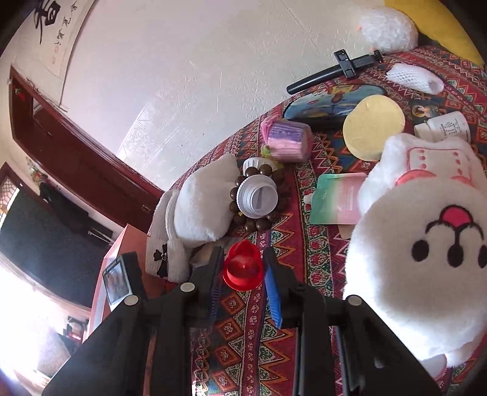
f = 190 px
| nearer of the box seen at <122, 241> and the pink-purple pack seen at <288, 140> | pink-purple pack |
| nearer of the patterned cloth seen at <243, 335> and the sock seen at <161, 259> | patterned cloth |
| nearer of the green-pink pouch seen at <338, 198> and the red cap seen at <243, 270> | red cap |
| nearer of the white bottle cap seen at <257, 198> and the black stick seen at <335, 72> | white bottle cap |
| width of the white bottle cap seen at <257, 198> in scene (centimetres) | 6 |
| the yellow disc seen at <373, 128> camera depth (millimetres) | 182 |
